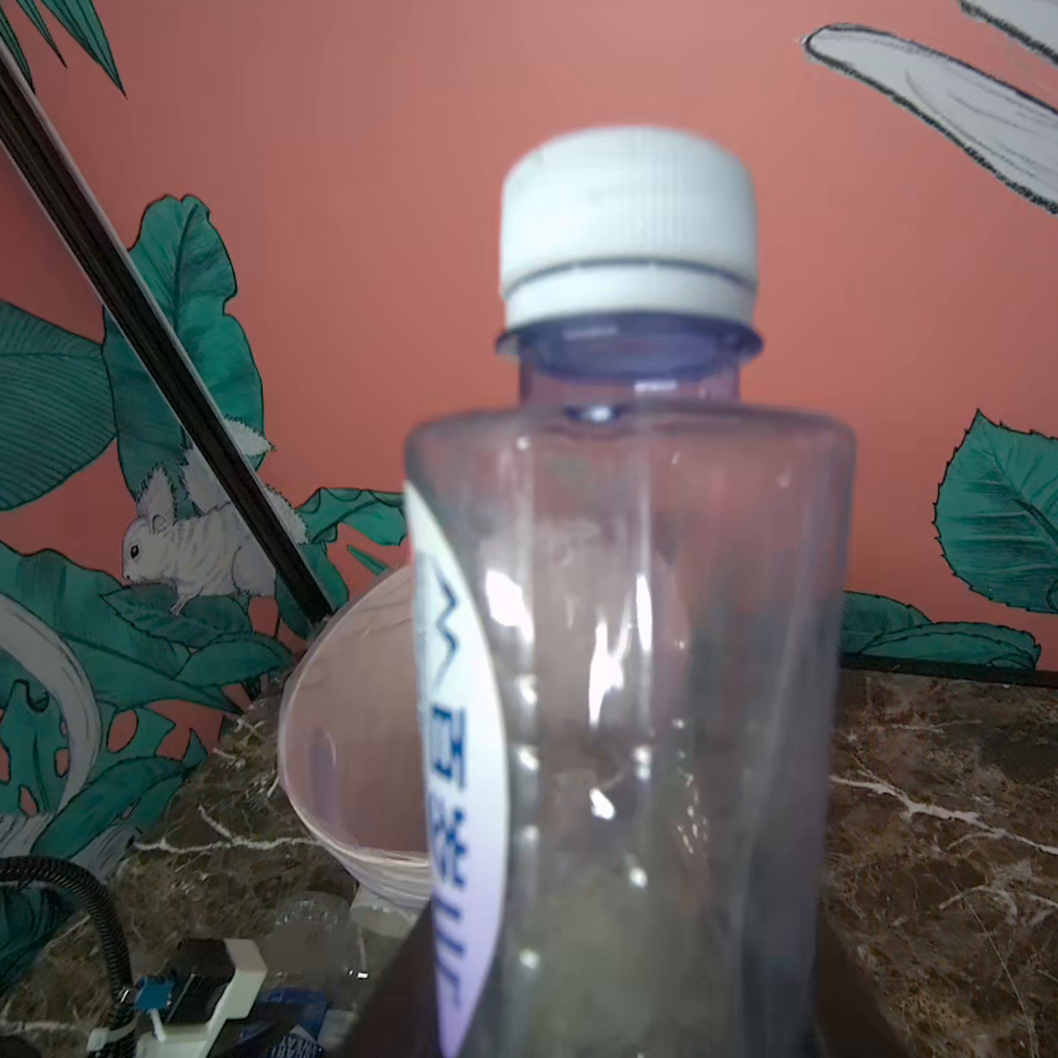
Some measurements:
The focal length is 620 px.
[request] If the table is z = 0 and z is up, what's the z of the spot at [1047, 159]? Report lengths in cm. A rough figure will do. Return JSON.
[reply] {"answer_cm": 44}
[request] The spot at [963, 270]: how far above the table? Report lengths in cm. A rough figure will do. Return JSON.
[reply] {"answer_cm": 38}
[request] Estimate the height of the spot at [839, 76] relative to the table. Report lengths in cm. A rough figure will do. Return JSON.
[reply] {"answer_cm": 52}
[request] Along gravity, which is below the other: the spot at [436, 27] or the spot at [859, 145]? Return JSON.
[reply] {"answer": "spot at [859, 145]"}
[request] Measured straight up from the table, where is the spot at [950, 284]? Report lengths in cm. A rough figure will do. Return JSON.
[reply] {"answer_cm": 37}
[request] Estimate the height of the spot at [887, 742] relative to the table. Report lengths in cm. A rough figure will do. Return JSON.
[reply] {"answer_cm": 0}
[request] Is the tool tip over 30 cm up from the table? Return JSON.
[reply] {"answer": true}
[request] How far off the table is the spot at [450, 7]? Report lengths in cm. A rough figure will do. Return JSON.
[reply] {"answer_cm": 62}
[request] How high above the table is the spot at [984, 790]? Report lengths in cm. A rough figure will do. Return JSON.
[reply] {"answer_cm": 0}
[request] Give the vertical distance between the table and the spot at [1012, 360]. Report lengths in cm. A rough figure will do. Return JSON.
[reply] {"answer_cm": 31}
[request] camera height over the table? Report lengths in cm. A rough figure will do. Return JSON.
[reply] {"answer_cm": 57}
